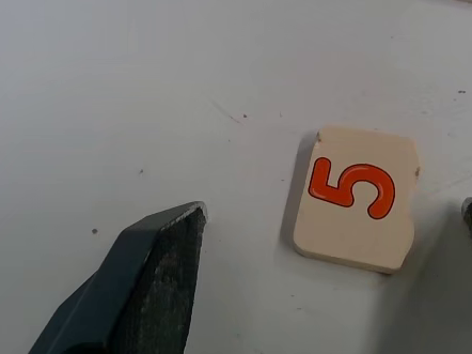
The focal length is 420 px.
If this photo were printed mirror-reversed across a two-page spread, which page would the tile at [355, 221] be on, right or left?
left
With 12 o'clock as straight ahead, which is closer to the direction of the tile at [355, 221] for a viewer in front of the camera looking back at it: 3 o'clock or 9 o'clock?
9 o'clock
